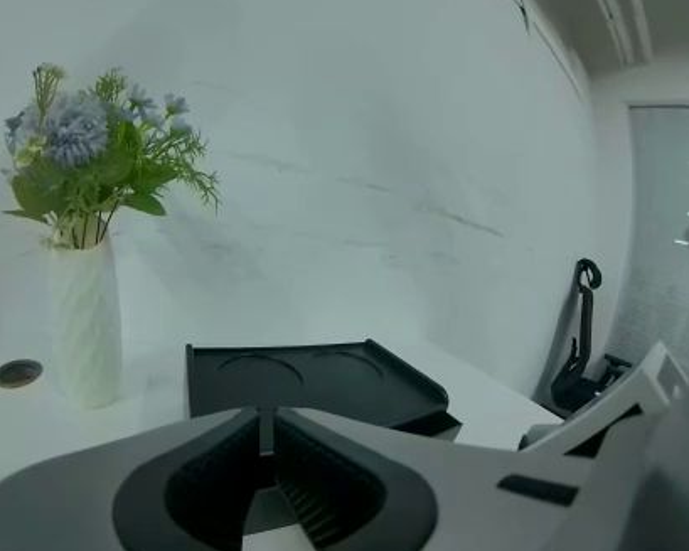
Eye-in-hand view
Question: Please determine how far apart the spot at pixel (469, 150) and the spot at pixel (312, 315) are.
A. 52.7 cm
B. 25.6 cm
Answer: A

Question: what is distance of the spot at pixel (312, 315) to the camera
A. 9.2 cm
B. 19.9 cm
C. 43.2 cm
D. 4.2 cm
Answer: C

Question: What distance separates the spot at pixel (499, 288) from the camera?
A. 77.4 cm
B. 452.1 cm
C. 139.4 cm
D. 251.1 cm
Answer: A

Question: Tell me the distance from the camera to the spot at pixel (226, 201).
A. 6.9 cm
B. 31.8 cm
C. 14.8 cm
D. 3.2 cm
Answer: B

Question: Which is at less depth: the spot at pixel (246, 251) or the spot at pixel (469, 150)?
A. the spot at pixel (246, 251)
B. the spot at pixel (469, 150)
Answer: A

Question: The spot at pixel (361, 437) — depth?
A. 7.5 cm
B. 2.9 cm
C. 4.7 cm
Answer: A

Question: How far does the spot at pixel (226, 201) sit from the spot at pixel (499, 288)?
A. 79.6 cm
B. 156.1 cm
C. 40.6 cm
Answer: A

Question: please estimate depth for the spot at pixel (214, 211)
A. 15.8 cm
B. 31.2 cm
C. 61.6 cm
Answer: B

